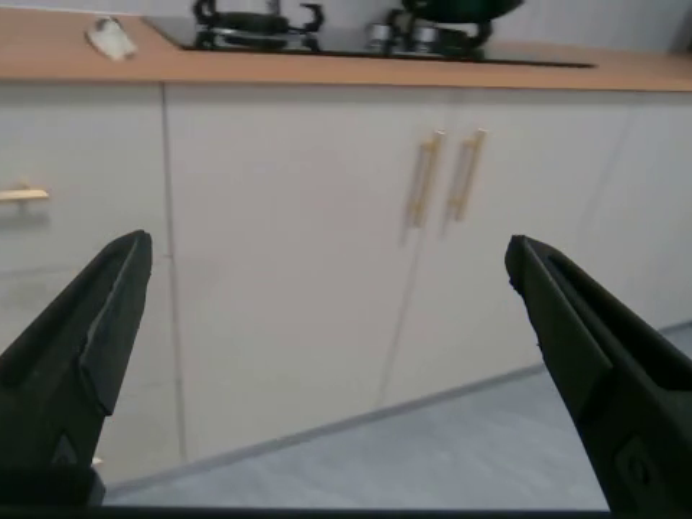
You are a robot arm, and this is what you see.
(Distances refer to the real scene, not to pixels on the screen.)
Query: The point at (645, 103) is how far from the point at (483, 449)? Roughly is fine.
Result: About 804 millimetres
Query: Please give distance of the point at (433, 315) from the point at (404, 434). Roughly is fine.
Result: About 318 millimetres
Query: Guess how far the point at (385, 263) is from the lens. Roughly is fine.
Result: About 850 millimetres
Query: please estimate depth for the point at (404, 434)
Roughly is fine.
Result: About 1115 millimetres
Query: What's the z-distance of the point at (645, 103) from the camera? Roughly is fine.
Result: About 939 millimetres
